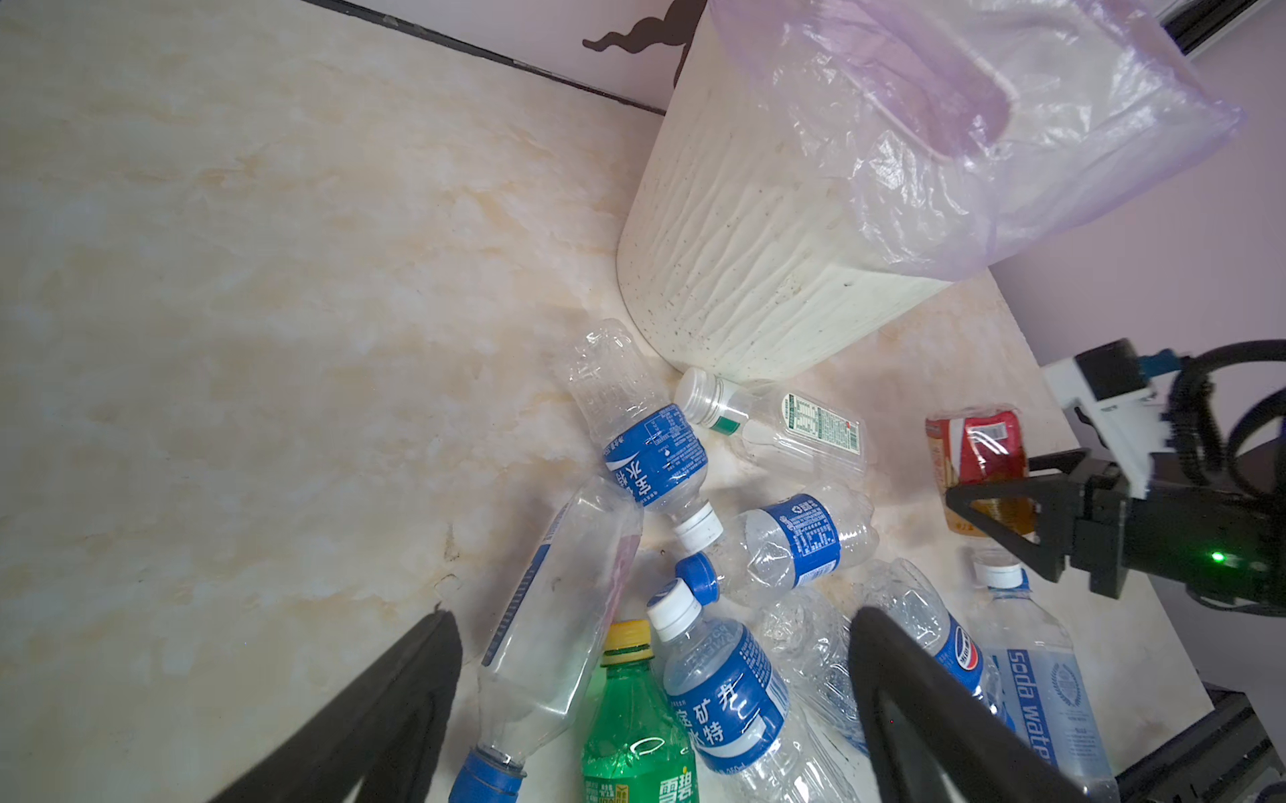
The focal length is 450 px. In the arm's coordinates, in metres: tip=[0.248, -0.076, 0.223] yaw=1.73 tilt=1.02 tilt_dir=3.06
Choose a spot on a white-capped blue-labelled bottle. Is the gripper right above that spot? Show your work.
White-capped blue-labelled bottle: pixel (654, 453)
Spot straight below the gripper: (525, 650)
Gap right in the image ~ 0.067 m
Gap up in the image ~ 0.105 m
Image right, in the arm's axes = (cos(yaw), sin(yaw)) = (cos(1.73), sin(1.73)) = (-0.159, 0.987)
Image up, in the arm's axes = (-sin(yaw), cos(yaw)) = (-0.987, -0.159)
Move = gap right * image right + gap up * image up = 0.067 * (-0.159, 0.987) + 0.105 * (-0.987, -0.159) = (-0.114, 0.049) m
Target = tip + move = (0.248, -0.076) + (-0.114, 0.049) = (0.134, -0.027) m
Distance to move = sqrt((-0.114)**2 + 0.049**2) = 0.124 m
Lined up (within 0.02 m)? 0.124 >= 0.02, so no
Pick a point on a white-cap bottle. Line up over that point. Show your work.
White-cap bottle: pixel (788, 433)
Spot straight below the gripper: (525, 650)
Gap right in the image ~ 0.182 m
Gap up in the image ~ 0.136 m
Image right, in the arm's axes = (cos(yaw), sin(yaw)) = (cos(1.73), sin(1.73)) = (-0.159, 0.987)
Image up, in the arm's axes = (-sin(yaw), cos(yaw)) = (-0.987, -0.159)
Move = gap right * image right + gap up * image up = 0.182 * (-0.159, 0.987) + 0.136 * (-0.987, -0.159) = (-0.163, 0.158) m
Target = tip + move = (0.248, -0.076) + (-0.163, 0.158) = (0.085, 0.082) m
Distance to move = sqrt((-0.163)**2 + 0.158**2) = 0.227 m
Lined up to begin with (within 0.02 m)? 0.227 >= 0.02, so no
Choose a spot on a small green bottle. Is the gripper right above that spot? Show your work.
Small green bottle: pixel (636, 759)
Spot straight below the gripper: (525, 650)
Gap right in the image ~ 0.062 m
Gap up in the image ~ -0.047 m
Image right, in the arm's axes = (cos(yaw), sin(yaw)) = (cos(1.73), sin(1.73)) = (-0.159, 0.987)
Image up, in the arm's axes = (-sin(yaw), cos(yaw)) = (-0.987, -0.159)
Move = gap right * image right + gap up * image up = 0.062 * (-0.159, 0.987) + (-0.047) * (-0.987, -0.159) = (0.037, 0.069) m
Target = tip + move = (0.248, -0.076) + (0.037, 0.069) = (0.285, -0.007) m
Distance to move = sqrt(0.037**2 + 0.069**2) = 0.078 m
Lined up (within 0.02 m)? 0.078 >= 0.02, so no
